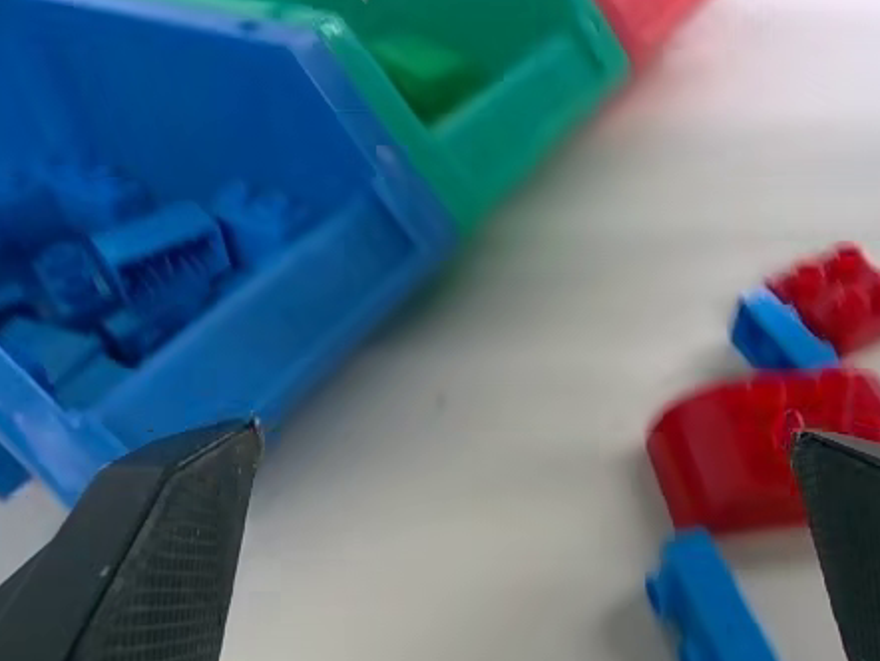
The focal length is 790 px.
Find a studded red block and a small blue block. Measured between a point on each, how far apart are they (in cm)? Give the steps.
Studded red block: pixel (851, 301), depth ≈ 21.4 cm
Small blue block: pixel (771, 335), depth ≈ 20.9 cm
Offset in the image plane ≈ 2.6 cm
Depth offset = 21.4 - 20.9 = 0.5 cm
Total distance = sqrt(offset in the image plane^2 + depth offset^2) = sqrt(2.6^2 + 0.5^2) = 2.6 cm
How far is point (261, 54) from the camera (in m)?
0.21
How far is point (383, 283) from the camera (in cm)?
20.3
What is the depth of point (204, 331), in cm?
17.1
